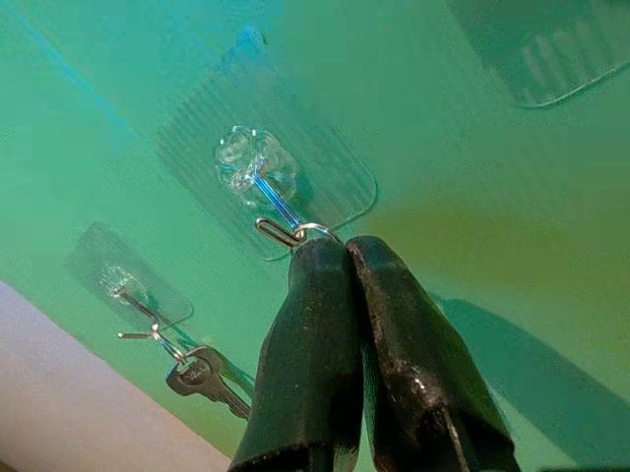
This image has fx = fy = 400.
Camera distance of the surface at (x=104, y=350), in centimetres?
25.4 centimetres.
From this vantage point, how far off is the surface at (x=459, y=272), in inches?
4.6 inches.
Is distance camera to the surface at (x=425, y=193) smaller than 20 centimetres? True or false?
True.
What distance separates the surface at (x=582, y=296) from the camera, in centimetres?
10.9 centimetres.
